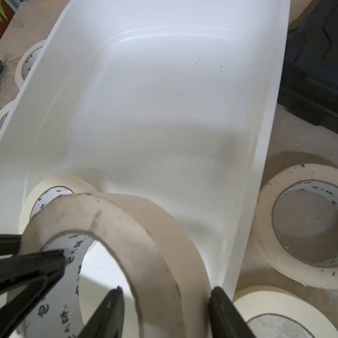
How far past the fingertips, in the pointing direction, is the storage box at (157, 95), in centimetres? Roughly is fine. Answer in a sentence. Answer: Along where the gripper points, the separation between its tips and the storage box at (157, 95) is 30 cm.
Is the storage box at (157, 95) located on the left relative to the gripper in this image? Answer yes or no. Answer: yes
